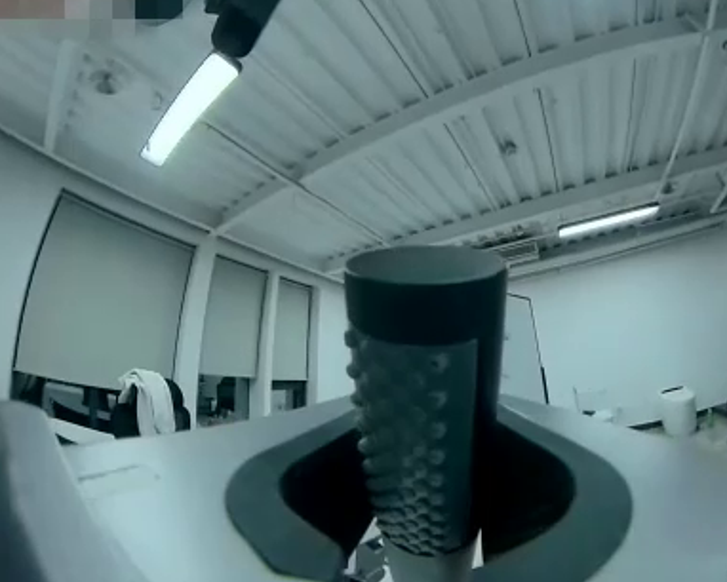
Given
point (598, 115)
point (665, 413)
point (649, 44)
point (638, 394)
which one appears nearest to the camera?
point (649, 44)

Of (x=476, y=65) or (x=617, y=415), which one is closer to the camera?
(x=476, y=65)

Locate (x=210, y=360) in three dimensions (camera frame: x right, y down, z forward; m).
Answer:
(-1.776, 0.808, 3.293)

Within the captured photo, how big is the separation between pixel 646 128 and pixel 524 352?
222.8 cm

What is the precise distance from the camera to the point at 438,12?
3.580 ft

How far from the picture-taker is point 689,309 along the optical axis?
2.266 m

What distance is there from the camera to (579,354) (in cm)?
319.5

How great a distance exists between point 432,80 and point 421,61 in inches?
6.21

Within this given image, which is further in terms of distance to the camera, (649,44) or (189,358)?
(189,358)

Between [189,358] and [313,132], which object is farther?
[189,358]

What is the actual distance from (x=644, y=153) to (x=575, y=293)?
7.272 feet

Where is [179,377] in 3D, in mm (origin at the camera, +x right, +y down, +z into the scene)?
(-1914, 904, 2867)

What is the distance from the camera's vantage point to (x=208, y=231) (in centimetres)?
334.1

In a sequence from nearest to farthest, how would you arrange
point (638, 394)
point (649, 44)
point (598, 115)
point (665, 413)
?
1. point (649, 44)
2. point (598, 115)
3. point (665, 413)
4. point (638, 394)

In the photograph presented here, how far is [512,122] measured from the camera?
5.717ft

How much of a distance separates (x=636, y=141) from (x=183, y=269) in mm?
4866

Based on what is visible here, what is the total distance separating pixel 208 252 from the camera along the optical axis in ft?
10.961

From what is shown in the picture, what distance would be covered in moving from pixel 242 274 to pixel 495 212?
324.8 centimetres

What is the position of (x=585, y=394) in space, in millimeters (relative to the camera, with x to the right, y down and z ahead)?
(2695, 1419, 2879)

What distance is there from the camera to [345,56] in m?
1.422

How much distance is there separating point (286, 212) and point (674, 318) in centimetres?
507.9

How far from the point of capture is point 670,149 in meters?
1.537

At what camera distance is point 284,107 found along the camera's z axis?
1.823 m
